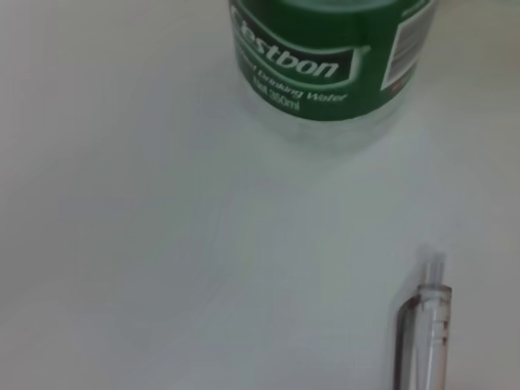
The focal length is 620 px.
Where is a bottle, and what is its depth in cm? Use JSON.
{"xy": [327, 66], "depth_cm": 16.7}
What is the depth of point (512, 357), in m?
0.198
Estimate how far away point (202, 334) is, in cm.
20.5
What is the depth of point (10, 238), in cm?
21.7
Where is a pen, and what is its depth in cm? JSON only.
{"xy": [423, 317], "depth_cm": 20.3}
